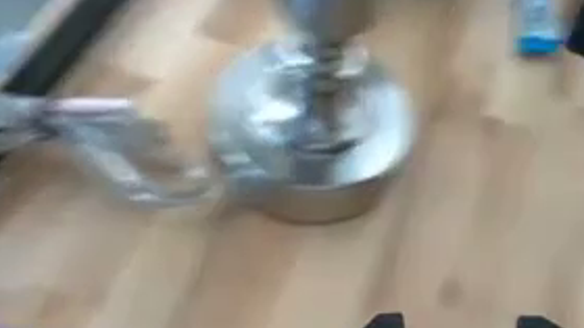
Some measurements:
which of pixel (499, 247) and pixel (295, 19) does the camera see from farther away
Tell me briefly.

The farther one is pixel (499, 247).

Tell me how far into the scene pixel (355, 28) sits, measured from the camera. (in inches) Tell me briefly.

Around 13.9 inches.

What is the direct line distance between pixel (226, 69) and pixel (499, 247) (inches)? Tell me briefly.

I get 8.1 inches.

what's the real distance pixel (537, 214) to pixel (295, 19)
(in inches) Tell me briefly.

About 8.2 inches, straight-line.

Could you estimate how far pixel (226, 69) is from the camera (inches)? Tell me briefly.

It's 17.5 inches away.

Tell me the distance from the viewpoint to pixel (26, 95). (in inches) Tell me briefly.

I'd say 17.4 inches.

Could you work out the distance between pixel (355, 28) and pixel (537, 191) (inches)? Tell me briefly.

The distance is about 7.3 inches.

